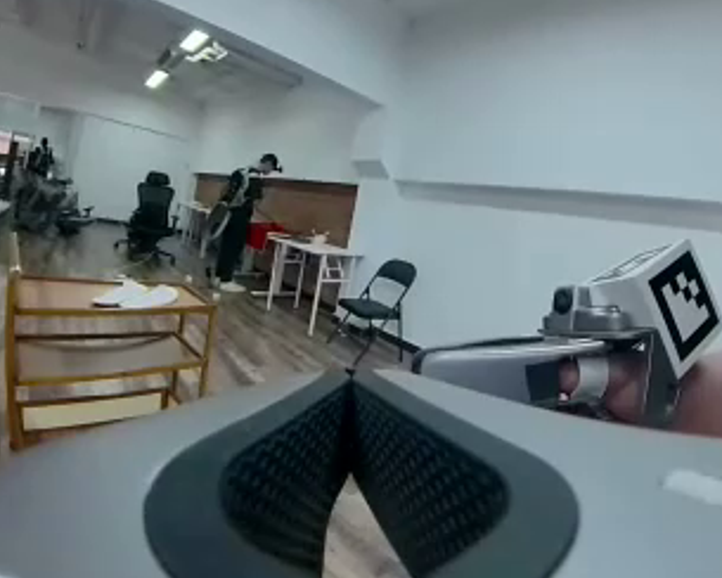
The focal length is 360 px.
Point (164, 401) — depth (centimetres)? 146 centimetres.
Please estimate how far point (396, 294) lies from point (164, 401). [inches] 83 inches.
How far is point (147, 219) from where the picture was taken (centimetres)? 431 centimetres.
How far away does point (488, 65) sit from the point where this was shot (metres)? 2.31 metres.
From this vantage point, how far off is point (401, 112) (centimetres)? 293 centimetres.
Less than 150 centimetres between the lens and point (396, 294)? No.
